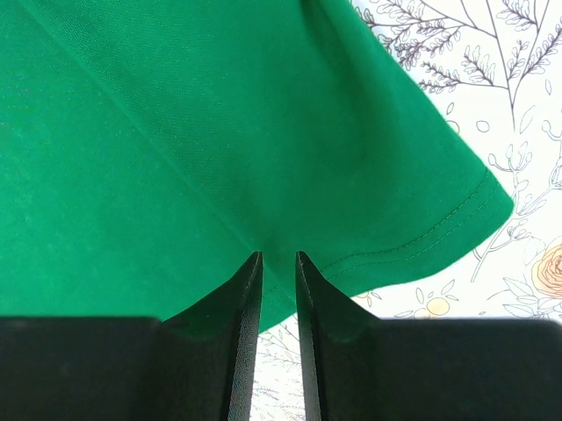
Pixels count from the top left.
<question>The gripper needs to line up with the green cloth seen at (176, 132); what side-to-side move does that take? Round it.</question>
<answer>2 in left.</answer>
